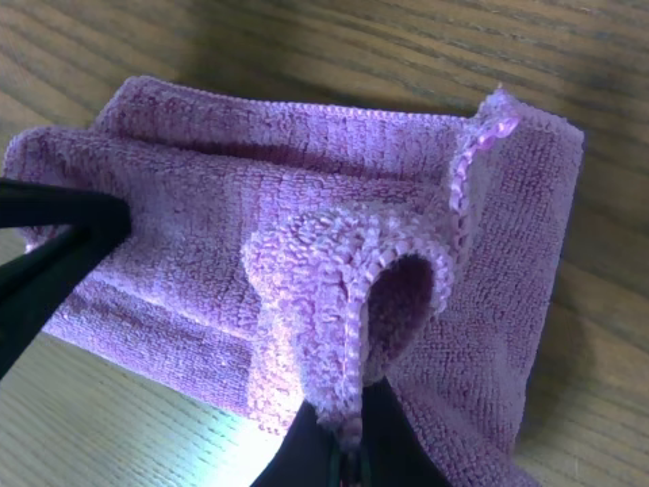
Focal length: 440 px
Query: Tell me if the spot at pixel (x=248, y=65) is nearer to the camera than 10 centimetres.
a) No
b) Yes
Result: a
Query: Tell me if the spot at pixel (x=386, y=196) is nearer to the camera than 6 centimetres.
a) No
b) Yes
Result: a
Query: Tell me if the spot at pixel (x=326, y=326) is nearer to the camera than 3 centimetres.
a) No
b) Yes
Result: a
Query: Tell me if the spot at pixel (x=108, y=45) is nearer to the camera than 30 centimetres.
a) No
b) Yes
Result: b
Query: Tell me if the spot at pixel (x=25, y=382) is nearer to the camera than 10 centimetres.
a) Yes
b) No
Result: b
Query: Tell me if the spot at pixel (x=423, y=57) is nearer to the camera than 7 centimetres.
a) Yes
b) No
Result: b
